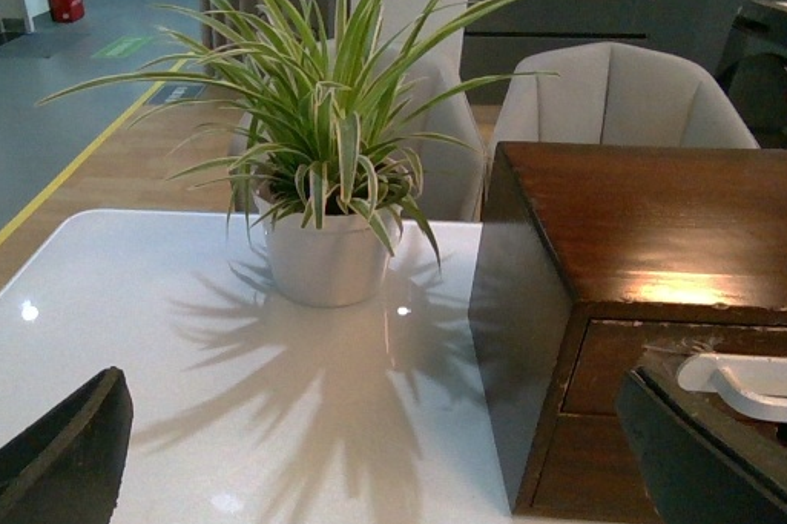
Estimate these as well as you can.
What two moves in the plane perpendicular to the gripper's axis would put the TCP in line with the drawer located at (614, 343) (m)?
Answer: Right: 0.168m, down: 0.154m
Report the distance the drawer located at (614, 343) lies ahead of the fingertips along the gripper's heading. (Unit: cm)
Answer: 20.6cm
